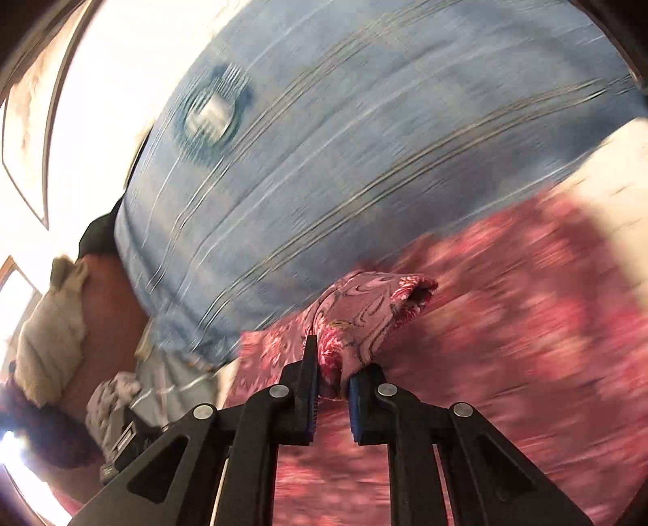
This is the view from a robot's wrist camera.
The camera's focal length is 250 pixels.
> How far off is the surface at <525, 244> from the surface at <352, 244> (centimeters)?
My estimate is 19.4 centimeters.
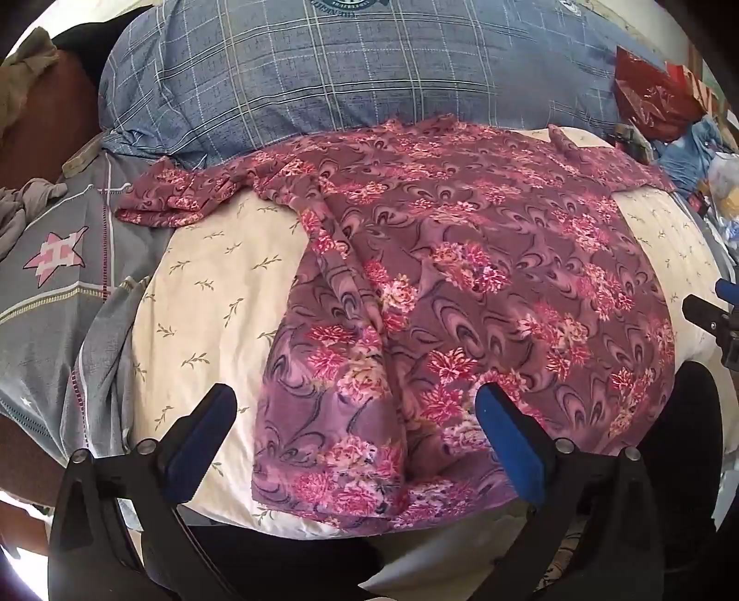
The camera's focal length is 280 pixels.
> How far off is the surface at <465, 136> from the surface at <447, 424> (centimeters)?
My estimate is 42.8 centimeters.
